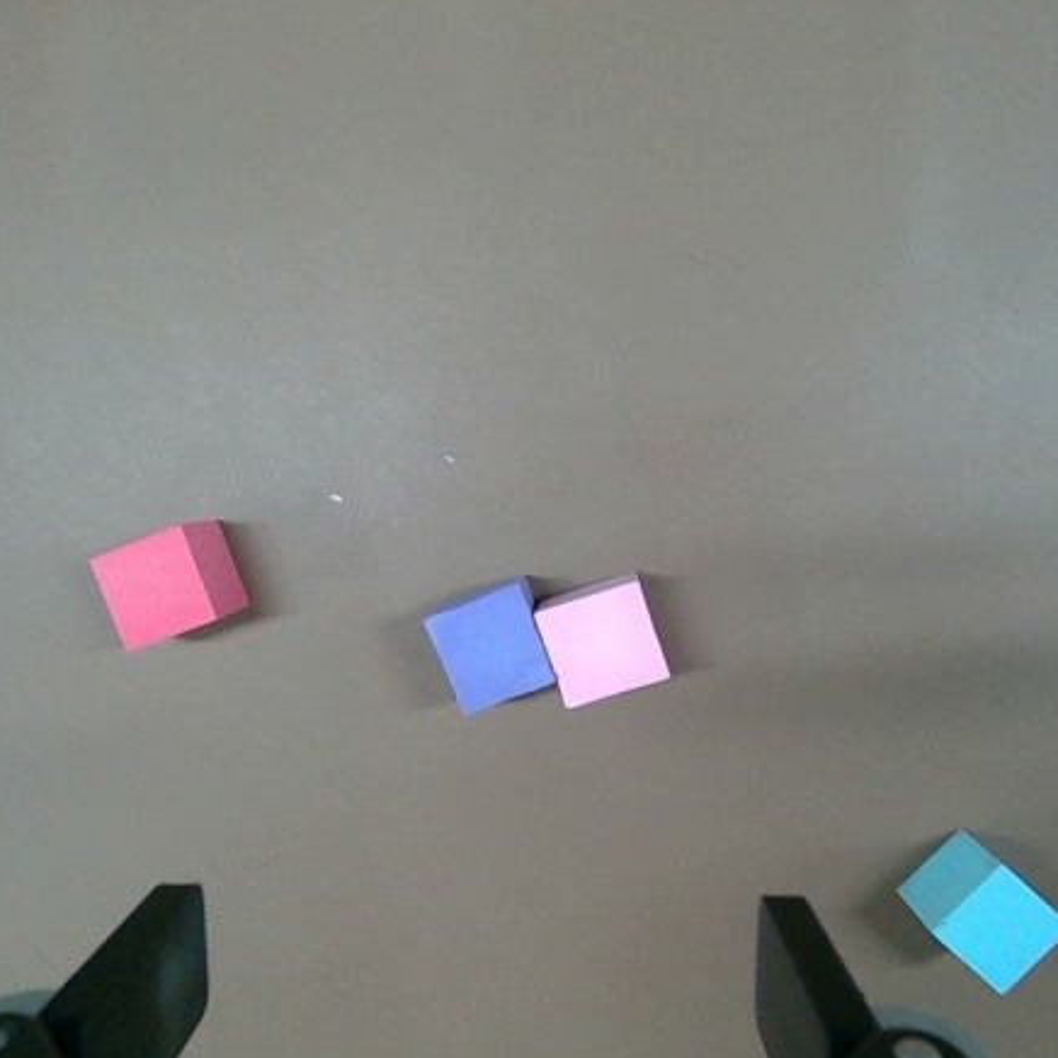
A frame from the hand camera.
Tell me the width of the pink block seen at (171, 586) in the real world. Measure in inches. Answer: Probably around 3.0 in.
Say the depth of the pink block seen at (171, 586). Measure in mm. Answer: It's roughly 551 mm from the lens.
